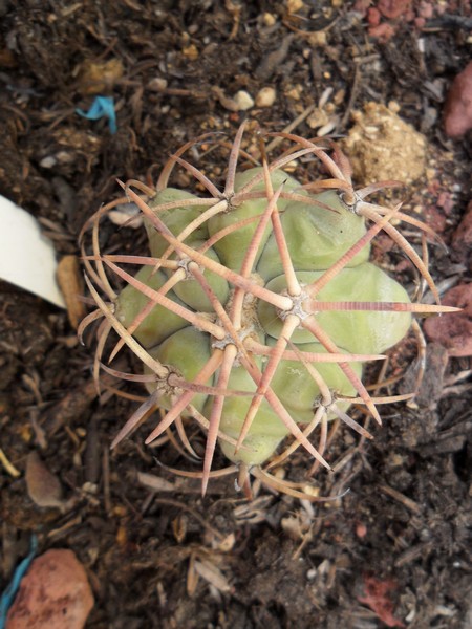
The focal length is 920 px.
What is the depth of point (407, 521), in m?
0.287
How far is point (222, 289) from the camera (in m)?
0.225
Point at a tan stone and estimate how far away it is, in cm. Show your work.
Pixel: (384, 147)
Edges: (352, 116), (421, 175)
Apparent size = sqrt((421 - 352)^2 + (175 - 116)^2) = 91 px
Real size ≈ 2.8 cm
Distance = focal length * real size / apparent size = 920 * 2.8 / 91 = 28.3 cm
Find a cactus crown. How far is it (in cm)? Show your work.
Pixel: (256, 304)
Edges: (149, 442), (347, 163)
Apparent size = sqrt((347 - 149)^2 + (442 - 163)^2) = 342 px
Real size ≈ 8.4 cm
Distance = focal length * real size / apparent size = 920 * 8.4 / 342 = 22.6 cm
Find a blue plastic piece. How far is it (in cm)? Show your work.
Pixel: (101, 109)
Edges: (76, 109), (113, 113)
Apparent size = sqrt((113 - 76)^2 + (113 - 109)^2) = 37 px
Real size ≈ 1.3 cm
Distance = focal length * real size / apparent size = 920 * 1.3 / 37 = 32.3 cm
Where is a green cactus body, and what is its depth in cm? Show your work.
Pixel: (265, 321)
Edges: (150, 390), (364, 231)
Apparent size = sqrt((364 - 150)^2 + (390 - 231)^2) = 267 px
Real size ≈ 6.6 cm
Distance = focal length * real size / apparent size = 920 * 6.6 / 267 = 22.7 cm
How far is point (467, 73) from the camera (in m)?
0.291
